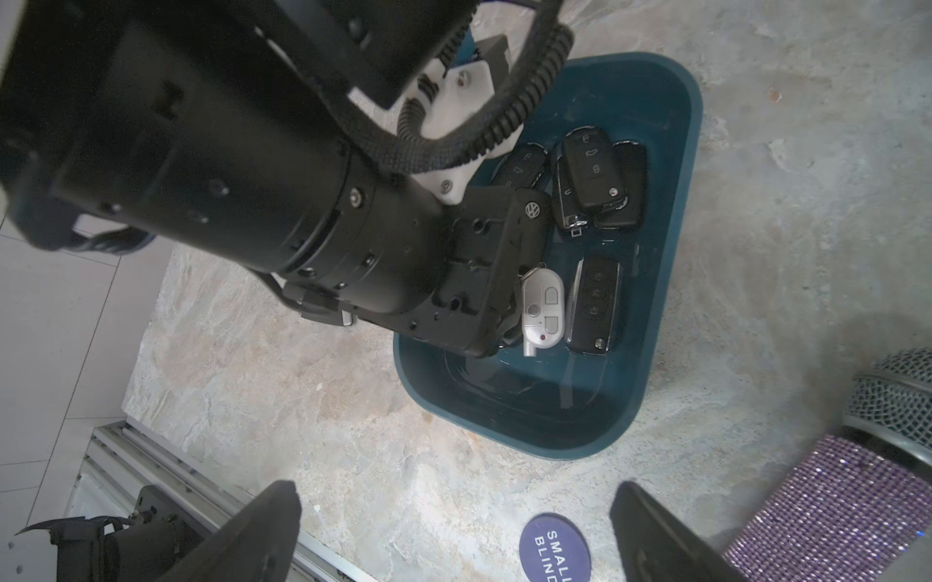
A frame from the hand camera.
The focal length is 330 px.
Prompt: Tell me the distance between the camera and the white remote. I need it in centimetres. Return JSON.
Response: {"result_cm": 24.3}

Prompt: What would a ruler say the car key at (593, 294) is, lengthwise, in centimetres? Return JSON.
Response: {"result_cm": 6.6}

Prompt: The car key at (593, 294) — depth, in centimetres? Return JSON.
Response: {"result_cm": 23.4}

